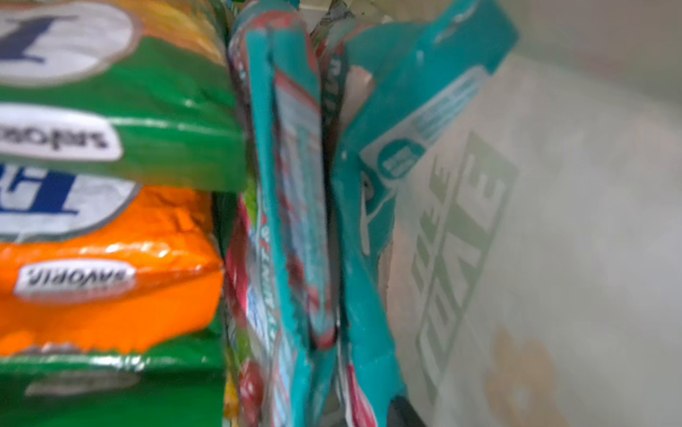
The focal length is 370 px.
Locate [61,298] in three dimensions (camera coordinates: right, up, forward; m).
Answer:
(-0.072, -0.020, 0.087)

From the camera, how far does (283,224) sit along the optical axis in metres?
0.08

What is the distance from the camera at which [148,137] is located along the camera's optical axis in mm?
71

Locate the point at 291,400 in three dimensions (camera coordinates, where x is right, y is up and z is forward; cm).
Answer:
(-1.3, -4.4, 9.1)

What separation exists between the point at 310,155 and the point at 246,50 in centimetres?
2.3

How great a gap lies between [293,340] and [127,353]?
0.05 metres

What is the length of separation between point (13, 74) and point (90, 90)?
14 millimetres

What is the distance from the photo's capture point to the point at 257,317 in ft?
0.31

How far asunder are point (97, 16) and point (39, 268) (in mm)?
58

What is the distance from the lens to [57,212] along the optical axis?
0.263ft

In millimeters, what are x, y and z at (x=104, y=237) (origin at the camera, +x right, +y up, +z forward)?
(-59, -6, 86)

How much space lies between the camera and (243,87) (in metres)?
0.07

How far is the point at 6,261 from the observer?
78 millimetres

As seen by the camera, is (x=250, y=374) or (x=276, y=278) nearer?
(x=276, y=278)

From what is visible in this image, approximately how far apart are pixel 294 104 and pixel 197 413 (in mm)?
77

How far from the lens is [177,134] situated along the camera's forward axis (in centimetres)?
7.3

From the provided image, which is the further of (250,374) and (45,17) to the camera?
(250,374)

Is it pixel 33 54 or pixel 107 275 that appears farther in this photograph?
pixel 107 275

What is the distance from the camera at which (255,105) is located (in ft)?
0.24

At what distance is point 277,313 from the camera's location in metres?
0.09

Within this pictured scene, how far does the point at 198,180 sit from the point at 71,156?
0.03 meters
